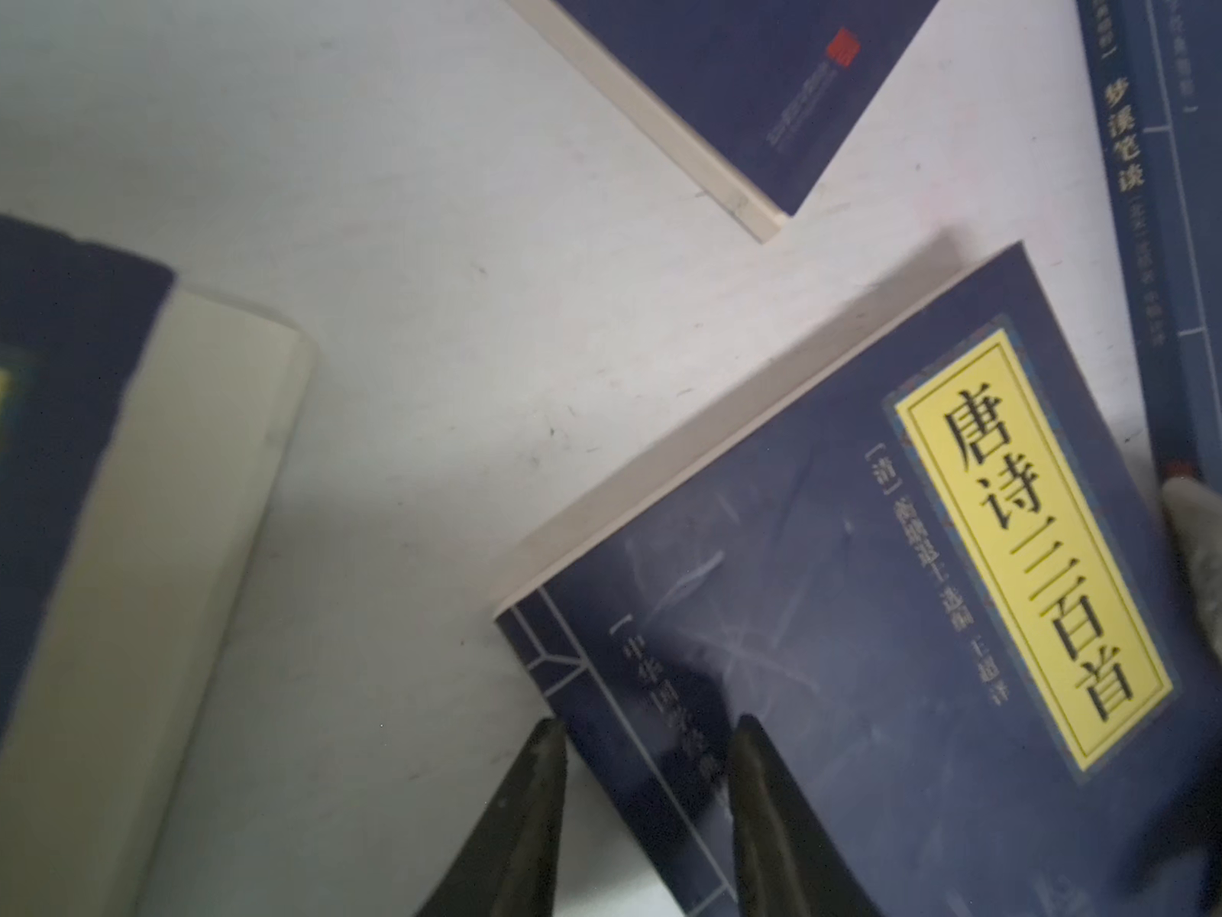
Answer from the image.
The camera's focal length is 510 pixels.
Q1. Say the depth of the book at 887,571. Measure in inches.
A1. Somewhere near 4.2 inches.

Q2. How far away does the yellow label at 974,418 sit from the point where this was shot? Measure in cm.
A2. Looks like 11.0 centimetres.

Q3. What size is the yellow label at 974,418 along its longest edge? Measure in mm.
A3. Roughly 91 millimetres at its longest.

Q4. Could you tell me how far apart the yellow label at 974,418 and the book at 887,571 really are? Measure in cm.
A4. They're about 3.7 centimetres apart.

